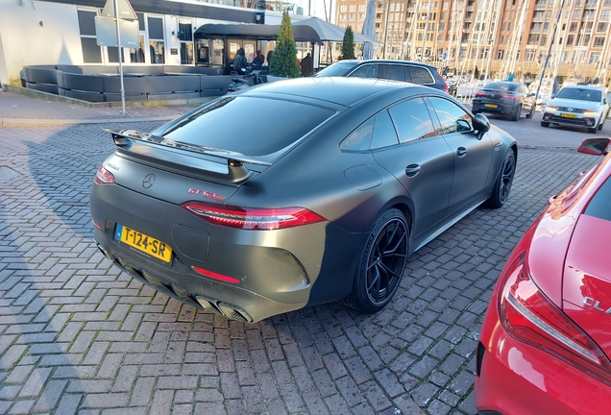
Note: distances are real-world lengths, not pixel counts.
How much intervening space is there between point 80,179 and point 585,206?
6.19m

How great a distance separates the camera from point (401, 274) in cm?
340

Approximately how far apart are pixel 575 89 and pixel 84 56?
20879mm

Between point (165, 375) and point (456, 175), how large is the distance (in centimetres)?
305

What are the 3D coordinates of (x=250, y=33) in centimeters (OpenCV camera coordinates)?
(-285, -900, 2203)

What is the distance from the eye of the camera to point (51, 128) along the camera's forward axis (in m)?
10.0

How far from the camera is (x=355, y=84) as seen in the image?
369 cm

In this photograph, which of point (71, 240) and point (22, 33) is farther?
point (22, 33)

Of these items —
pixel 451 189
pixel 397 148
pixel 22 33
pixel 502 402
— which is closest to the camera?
pixel 502 402

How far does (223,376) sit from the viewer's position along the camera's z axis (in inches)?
101

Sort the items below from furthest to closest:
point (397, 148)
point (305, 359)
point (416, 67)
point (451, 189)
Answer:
1. point (416, 67)
2. point (451, 189)
3. point (397, 148)
4. point (305, 359)

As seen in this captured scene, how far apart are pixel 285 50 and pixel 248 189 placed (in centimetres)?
1674

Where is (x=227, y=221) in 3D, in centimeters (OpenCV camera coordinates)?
(-42, 8, 230)

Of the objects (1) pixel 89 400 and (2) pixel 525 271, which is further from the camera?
(1) pixel 89 400

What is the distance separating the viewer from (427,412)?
2367mm

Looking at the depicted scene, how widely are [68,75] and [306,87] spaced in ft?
42.7

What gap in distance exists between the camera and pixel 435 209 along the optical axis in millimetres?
3812

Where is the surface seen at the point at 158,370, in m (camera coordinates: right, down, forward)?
(-0.89, 0.98, 2.57)

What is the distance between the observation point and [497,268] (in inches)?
159

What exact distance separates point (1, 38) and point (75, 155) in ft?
42.4

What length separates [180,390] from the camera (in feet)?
7.97

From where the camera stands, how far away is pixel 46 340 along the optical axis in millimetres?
2775

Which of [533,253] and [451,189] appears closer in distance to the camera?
[533,253]
